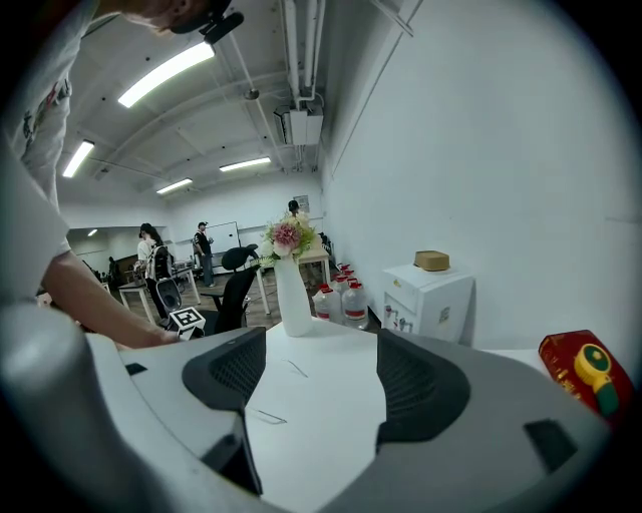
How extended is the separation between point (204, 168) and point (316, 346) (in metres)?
5.372

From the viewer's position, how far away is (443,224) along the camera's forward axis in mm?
622

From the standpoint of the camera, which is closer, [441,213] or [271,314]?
[441,213]

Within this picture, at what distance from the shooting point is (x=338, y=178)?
250.7 cm

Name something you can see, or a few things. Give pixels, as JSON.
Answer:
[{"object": "glasses", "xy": [291, 368]}]

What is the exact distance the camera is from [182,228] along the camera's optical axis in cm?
428.2

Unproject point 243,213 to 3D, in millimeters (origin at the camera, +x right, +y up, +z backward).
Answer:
(-2509, 1336, -4633)

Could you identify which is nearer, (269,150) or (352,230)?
(352,230)

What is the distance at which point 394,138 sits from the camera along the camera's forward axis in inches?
32.70

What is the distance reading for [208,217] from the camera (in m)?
4.436

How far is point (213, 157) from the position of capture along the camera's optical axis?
3243 mm

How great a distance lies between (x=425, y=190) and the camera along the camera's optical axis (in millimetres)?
698

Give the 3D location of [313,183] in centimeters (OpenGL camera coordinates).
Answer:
(-19.1, 239.4, -487.4)

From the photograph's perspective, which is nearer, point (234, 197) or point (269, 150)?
point (269, 150)

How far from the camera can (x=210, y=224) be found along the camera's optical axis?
4.475 meters

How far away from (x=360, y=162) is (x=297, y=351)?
5.855 feet

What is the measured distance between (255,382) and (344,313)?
5.135 ft

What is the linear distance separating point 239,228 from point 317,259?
12.424 feet
